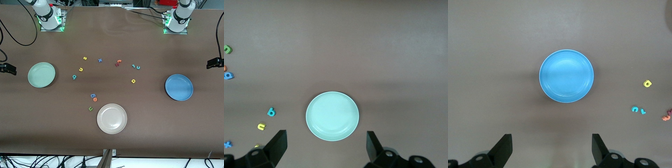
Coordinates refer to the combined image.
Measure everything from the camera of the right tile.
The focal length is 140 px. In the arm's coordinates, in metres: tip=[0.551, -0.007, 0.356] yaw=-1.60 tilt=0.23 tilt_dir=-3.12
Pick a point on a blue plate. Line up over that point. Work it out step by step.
Blue plate: at (566, 76)
Where the gripper would land: (556, 72)
Offset right in the image ≈ 0.034 m
Offset up in the image ≈ -0.016 m
Image right, in the arm's axes = (cos(yaw), sin(yaw)) = (cos(-1.60), sin(-1.60)) = (-0.029, -1.000)
Image up, in the arm's axes = (-sin(yaw), cos(yaw)) = (1.000, -0.029)
Move = offset right · image right + offset up · image up = 0.034 · (-0.029, -1.000) + (-0.016) · (1.000, -0.029) = (-0.017, -0.034) m
Goal = tip + move = (0.551, -0.007) + (-0.017, -0.034) = (0.534, -0.041) m
Length of the move = √((-0.017)² + (-0.034)²) = 0.038 m
Lined up already (within 0.02 m)? 0.038 ≥ 0.02, so no
